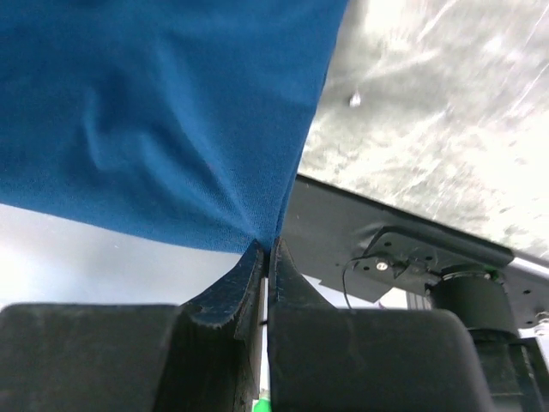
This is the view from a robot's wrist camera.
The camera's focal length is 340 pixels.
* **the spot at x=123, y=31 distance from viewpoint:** 18.8 cm
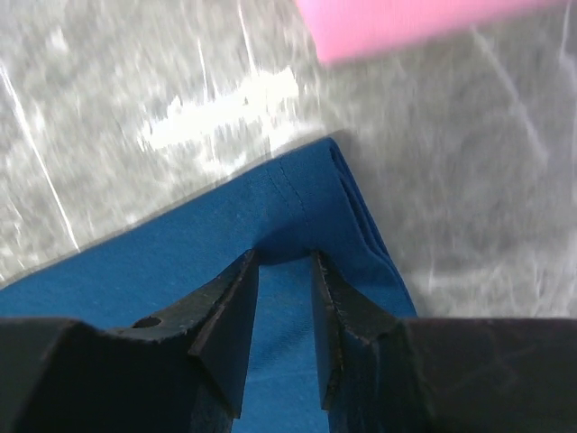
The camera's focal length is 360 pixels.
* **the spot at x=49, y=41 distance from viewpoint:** 13.9 cm
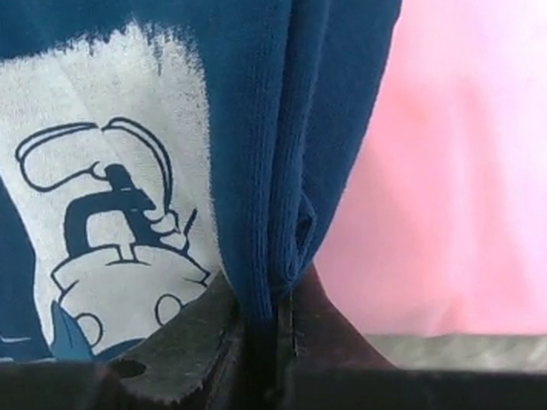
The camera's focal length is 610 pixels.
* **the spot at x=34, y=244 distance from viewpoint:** 15.8 cm
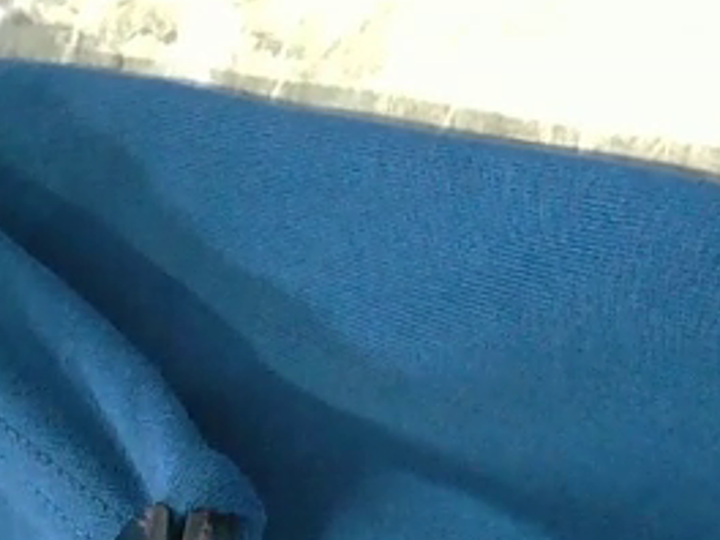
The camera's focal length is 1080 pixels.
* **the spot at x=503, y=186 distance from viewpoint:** 14.6 cm
